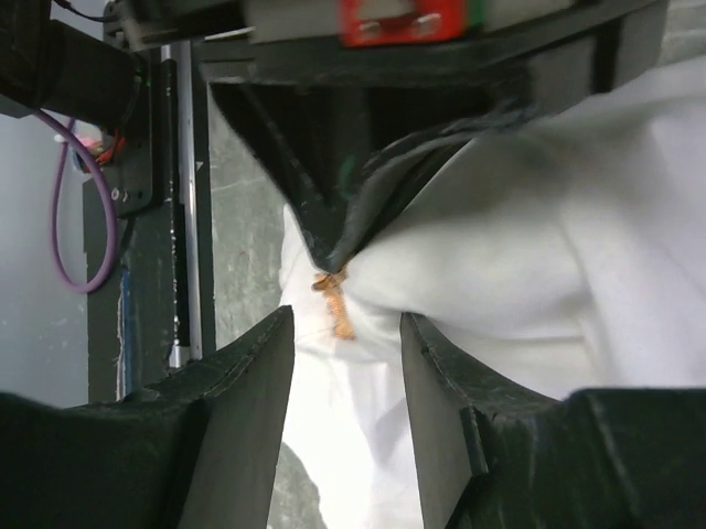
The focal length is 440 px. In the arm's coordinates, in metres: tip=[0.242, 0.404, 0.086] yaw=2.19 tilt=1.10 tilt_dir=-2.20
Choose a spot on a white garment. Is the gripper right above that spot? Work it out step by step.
White garment: at (549, 250)
Going straight down, the gripper lands at: (364, 315)
Gap right in the image ≈ 0.067 m
Gap up in the image ≈ 0.017 m
Image right, in the arm's axes = (cos(yaw), sin(yaw)) = (cos(2.19), sin(2.19)) = (-0.580, 0.814)
Image up, in the arm's axes = (-sin(yaw), cos(yaw)) = (-0.814, -0.580)
Move = gap right * image right + gap up * image up = 0.067 * (-0.580, 0.814) + 0.017 * (-0.814, -0.580) = (-0.053, 0.045) m
Goal = tip + move = (0.242, 0.404) + (-0.053, 0.045) = (0.189, 0.449) m
Distance to move = sqrt((-0.053)^2 + 0.045^2) = 0.070 m
Lined up (within 0.02 m)? 0.070 >= 0.02, so no
